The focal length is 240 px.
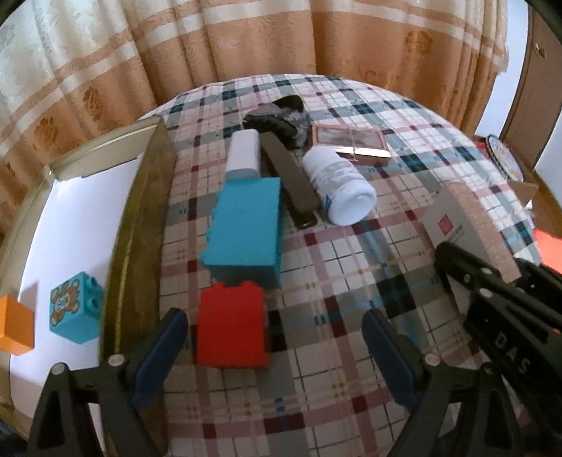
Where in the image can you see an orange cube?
(11, 324)

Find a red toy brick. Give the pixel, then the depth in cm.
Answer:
[231, 324], 9.8 cm

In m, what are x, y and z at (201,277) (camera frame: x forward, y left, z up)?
(0.147, 0.053, -0.032)

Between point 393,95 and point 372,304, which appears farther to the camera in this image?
point 393,95

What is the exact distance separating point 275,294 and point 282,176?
0.079 meters

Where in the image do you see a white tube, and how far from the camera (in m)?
(244,151), 0.159 m

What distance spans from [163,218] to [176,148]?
115 millimetres

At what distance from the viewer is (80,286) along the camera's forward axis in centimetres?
10.0

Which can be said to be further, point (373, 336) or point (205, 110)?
point (205, 110)

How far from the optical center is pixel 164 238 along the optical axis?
16.8cm

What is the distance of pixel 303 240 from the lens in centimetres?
15.7

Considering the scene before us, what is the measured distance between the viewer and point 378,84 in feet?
1.598

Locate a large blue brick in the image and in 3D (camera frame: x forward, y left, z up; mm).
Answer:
(246, 230), at (128, 19, -1)

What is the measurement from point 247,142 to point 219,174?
2.07 inches

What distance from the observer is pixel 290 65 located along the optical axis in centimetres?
35.7

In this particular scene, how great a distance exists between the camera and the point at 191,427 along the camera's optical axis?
0.088 m

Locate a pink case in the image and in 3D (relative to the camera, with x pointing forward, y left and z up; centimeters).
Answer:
(351, 143), at (19.1, -6.2, 7.5)

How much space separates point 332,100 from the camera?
27.3cm

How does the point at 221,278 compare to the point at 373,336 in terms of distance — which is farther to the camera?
the point at 221,278

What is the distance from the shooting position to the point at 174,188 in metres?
0.201

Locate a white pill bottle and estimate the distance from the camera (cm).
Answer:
(338, 184), 13.9 cm

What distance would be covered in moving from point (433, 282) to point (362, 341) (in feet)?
0.208

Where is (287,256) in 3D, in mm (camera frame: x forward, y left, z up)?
(151, -4, -18)
